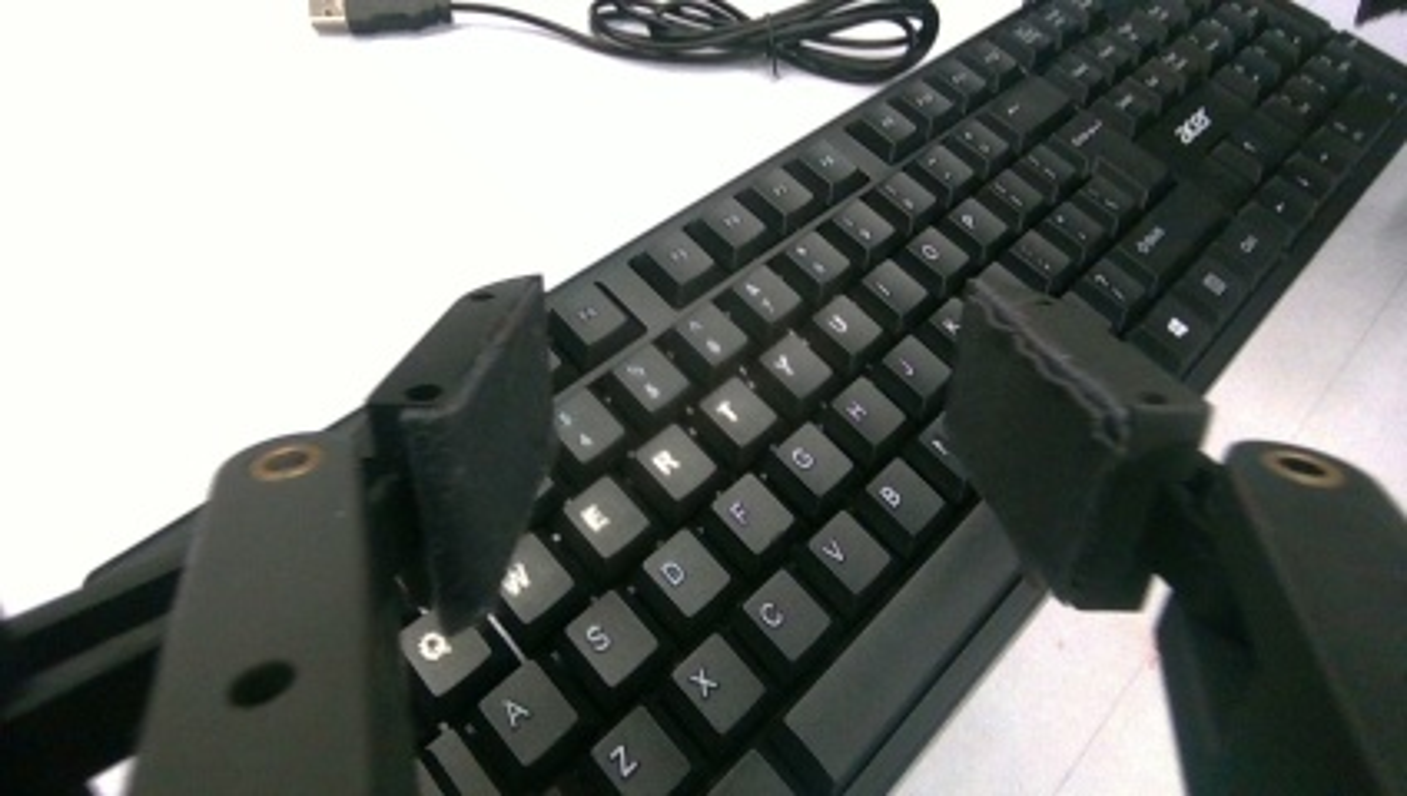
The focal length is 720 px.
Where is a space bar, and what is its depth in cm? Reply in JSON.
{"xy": [841, 721], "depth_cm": 13.3}
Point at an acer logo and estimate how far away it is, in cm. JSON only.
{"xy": [1199, 121], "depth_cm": 24.2}
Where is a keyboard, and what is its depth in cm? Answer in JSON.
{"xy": [768, 598], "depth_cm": 14.1}
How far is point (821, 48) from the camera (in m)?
0.262
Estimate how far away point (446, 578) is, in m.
0.083
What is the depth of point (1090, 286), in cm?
19.3
